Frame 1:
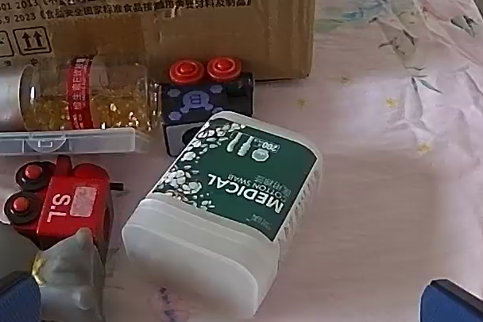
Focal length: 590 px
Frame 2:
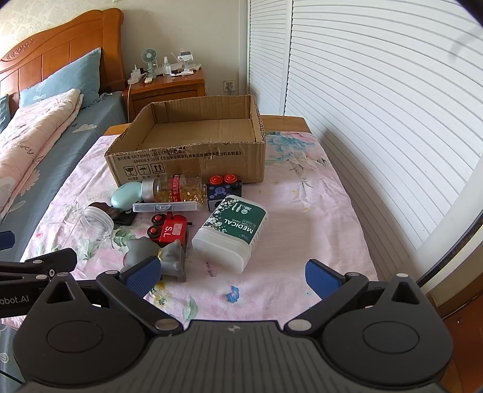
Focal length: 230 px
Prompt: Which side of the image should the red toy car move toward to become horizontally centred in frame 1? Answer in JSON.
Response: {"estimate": "right"}

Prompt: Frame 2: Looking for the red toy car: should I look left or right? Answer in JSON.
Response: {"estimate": "left"}

